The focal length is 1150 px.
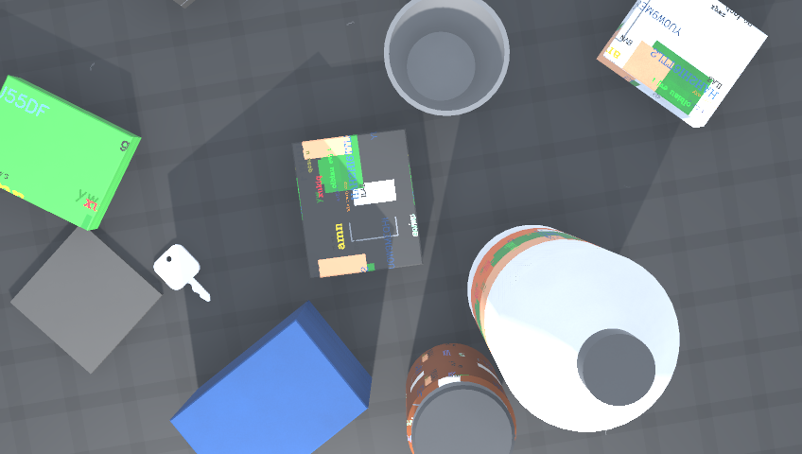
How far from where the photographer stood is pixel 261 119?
30.64 inches

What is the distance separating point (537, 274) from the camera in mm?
545

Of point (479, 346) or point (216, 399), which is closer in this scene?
point (216, 399)

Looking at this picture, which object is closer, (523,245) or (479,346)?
(523,245)

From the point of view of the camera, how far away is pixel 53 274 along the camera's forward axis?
0.777m

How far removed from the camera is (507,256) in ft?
2.132

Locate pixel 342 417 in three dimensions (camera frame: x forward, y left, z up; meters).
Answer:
(0.689, 0.035, -0.114)

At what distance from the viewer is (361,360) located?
787mm

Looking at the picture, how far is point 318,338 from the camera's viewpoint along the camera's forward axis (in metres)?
0.708

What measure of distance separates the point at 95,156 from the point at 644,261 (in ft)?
1.222

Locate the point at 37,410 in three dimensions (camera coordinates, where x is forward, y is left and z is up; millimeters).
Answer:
(788, 249, -125)

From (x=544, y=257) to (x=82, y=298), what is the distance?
1.179 ft

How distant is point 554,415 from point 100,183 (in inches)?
14.22

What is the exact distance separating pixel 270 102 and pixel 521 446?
0.952 feet

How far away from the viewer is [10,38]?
775mm

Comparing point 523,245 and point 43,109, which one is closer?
point 523,245

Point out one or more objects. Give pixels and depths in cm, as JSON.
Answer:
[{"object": "box", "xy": [279, 392], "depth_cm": 68.8}]

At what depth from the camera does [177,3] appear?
2.451 ft
